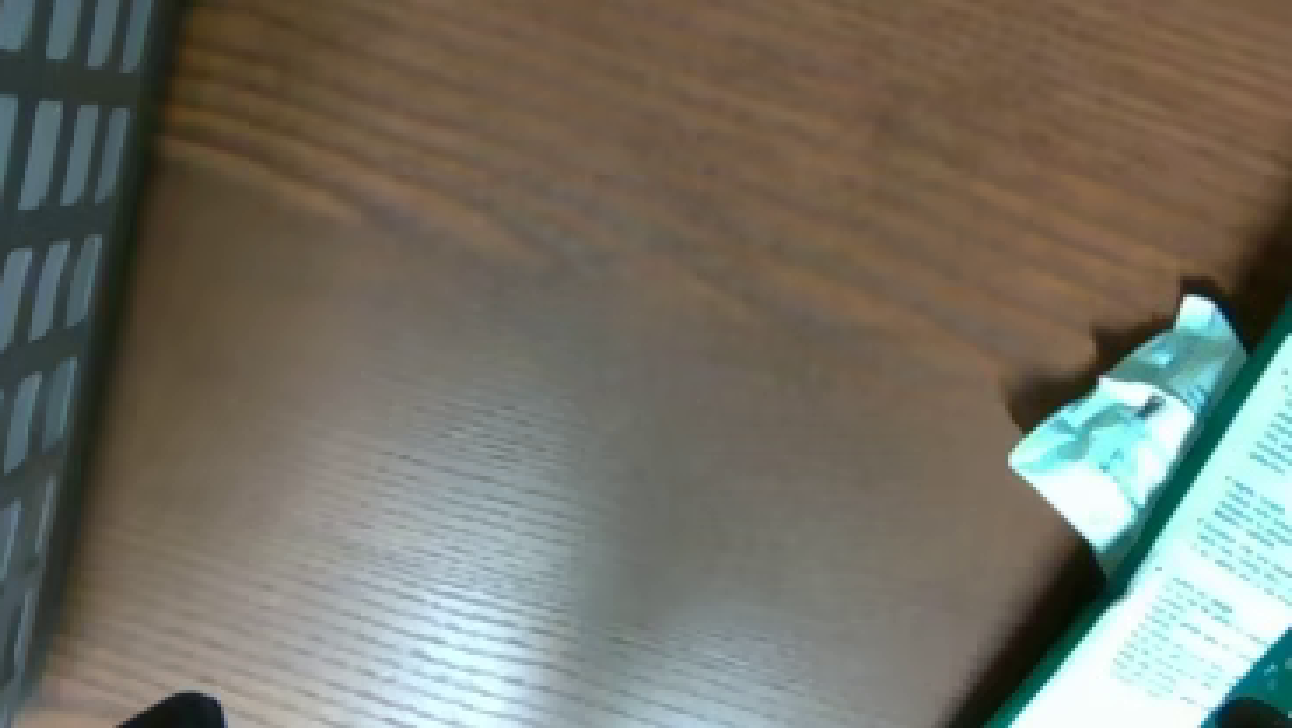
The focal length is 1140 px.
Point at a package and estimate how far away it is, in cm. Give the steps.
Location: (1097, 456)
Edges: (1061, 510), (1241, 349)
Size in pixels = sqrt((1241 - 1061)**2 + (510 - 349)**2) = 241 px
True size ~ 7.6 cm
Depth = focal length * true size / size in pixels = 1140 * 7.6 / 241 = 36.0 cm
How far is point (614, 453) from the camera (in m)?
0.38
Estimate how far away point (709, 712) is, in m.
0.39
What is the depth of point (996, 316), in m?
0.38
